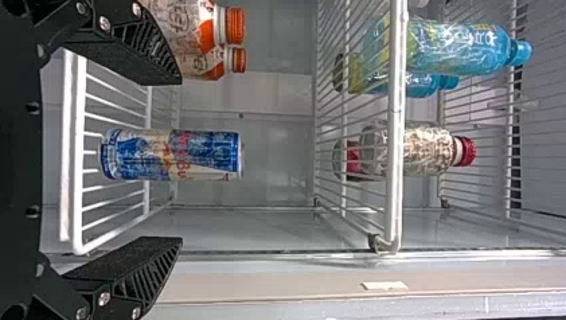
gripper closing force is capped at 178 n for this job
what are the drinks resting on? white wire shelves
Would the spot at pixel (49, 245) be more than 6 inches from the camera in this shot? yes
Say which is more distant from the camera: the can seen at (171, 155) or the spot at pixel (205, 116). the spot at pixel (205, 116)
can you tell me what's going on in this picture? a black gripper is reaching towards a few drinks on wire racks in what looks like a fridge, seen turned on its side.
From the can seen at (171, 155), how far is the spot at pixel (375, 276) in inches? roughly 8.7 inches
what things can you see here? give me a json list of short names ["blue and silver can", "bottles with orange caps", "teal bottles", "clear bottle with red cap", "white wire shelves", "black gripper fingers"]
Tell which is farther away: the spot at pixel (499, 215) or the spot at pixel (437, 260). the spot at pixel (499, 215)
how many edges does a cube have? 12 edges
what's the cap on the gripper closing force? 178 n
